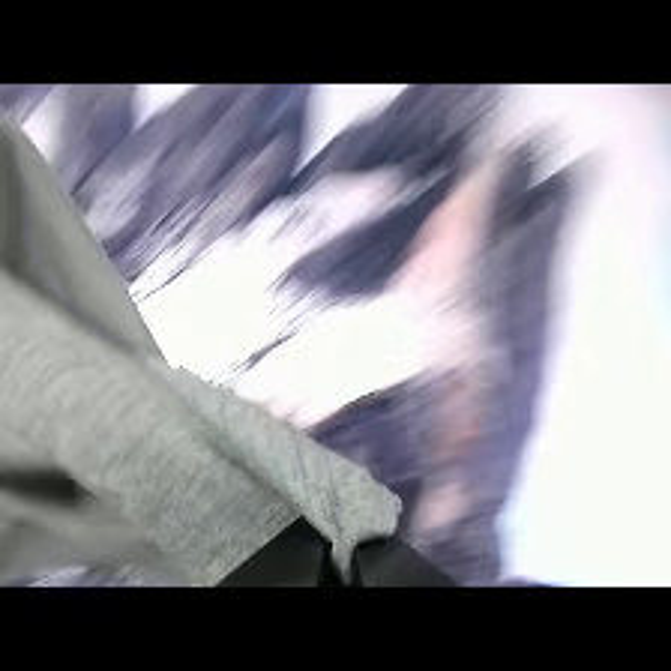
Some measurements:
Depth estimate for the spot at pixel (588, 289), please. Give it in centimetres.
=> 51.3 centimetres.
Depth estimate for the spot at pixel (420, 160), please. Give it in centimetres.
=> 56.9 centimetres.
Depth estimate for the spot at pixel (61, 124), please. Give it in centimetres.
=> 64.0 centimetres.
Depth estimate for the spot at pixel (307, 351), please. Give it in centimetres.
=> 57.1 centimetres.
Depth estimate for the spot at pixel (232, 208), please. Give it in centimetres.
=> 60.5 centimetres.
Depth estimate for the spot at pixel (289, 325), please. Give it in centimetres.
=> 57.8 centimetres.
